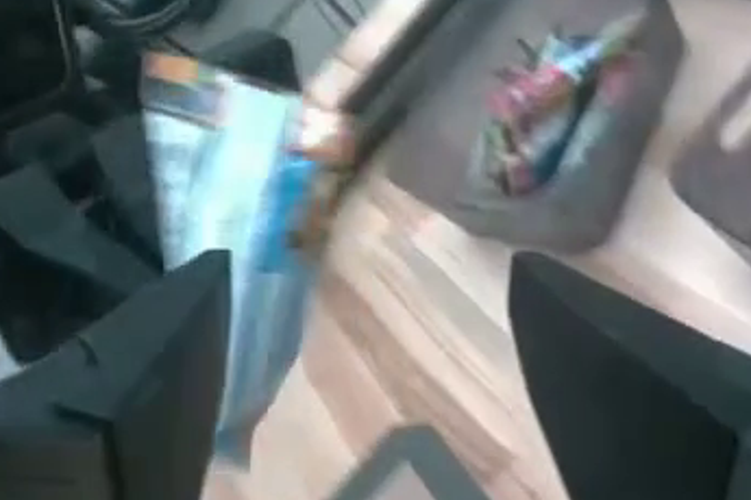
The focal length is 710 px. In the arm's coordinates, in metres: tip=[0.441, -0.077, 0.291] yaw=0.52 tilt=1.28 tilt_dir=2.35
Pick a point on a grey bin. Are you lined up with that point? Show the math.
Grey bin: at (564, 175)
Spot straight below the gripper: below the picture
Offset right in the picture ≈ -0.024 m
Offset up in the picture ≈ 0.249 m
Picture right, in the arm's axes = (cos(yaw), sin(yaw)) = (cos(0.52), sin(0.52)) = (0.868, 0.497)
Picture up, in the arm's axes = (-sin(yaw), cos(yaw)) = (-0.497, 0.868)
Move = offset right × picture right + offset up × picture up = -0.024 × (0.868, 0.497) + 0.249 × (-0.497, 0.868) = (-0.145, 0.204) m
Target = tip + move = (0.441, -0.077) + (-0.145, 0.204) = (0.296, 0.127) m
Distance to move = √((-0.145)² + 0.204²) = 0.250 m
Lined up (within 0.02 m)? 0.250 ≥ 0.02, so no
